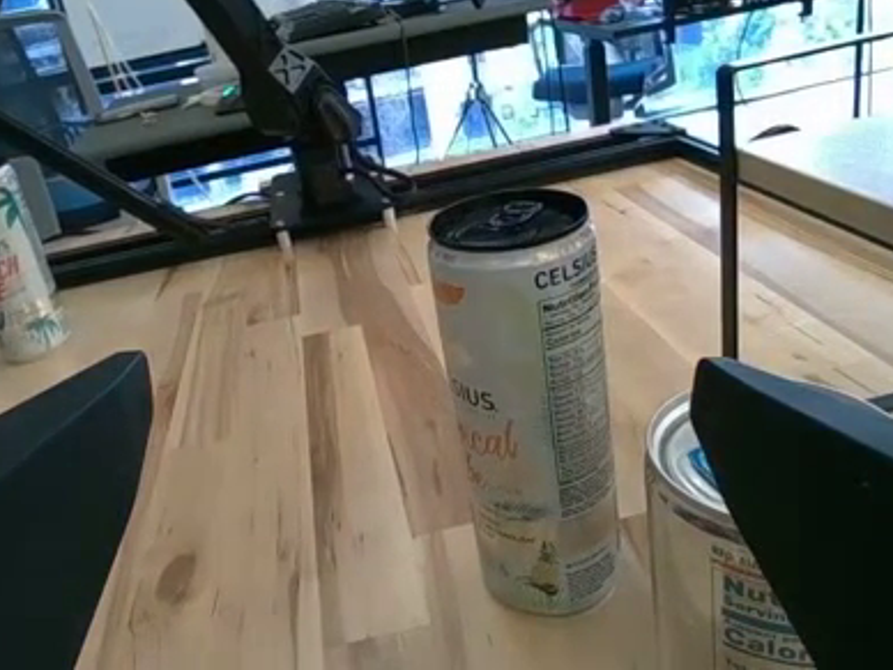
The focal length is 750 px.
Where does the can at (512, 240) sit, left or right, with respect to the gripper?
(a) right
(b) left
(a)
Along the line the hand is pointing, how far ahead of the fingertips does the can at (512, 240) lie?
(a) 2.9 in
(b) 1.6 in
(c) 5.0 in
(c)
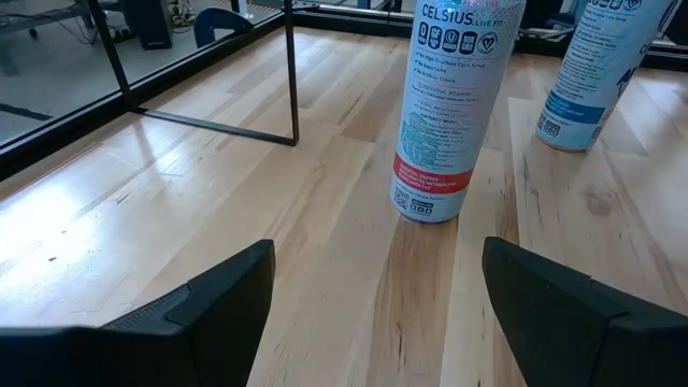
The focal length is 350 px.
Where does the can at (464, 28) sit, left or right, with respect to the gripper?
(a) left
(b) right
(b)
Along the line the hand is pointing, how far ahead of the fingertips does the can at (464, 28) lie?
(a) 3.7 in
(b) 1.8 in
(a)
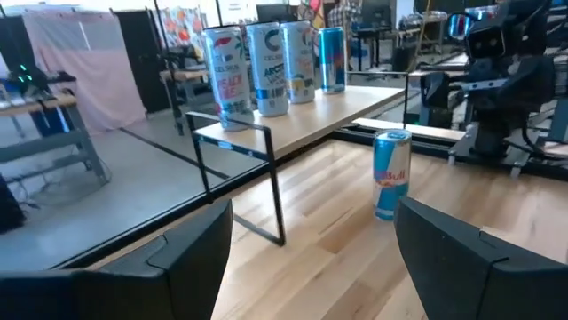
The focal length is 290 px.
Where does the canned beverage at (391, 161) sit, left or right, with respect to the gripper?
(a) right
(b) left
(a)
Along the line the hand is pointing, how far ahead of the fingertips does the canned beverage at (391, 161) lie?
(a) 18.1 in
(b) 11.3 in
(b)
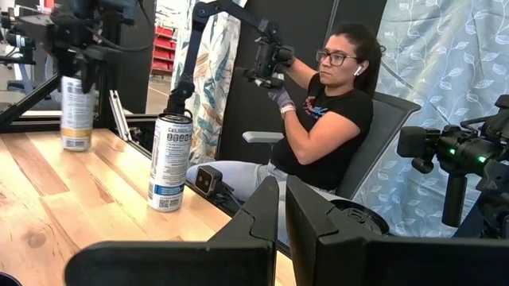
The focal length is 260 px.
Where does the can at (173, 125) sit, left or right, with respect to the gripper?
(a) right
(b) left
(b)
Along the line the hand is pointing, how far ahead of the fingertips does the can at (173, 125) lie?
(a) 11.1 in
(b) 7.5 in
(a)
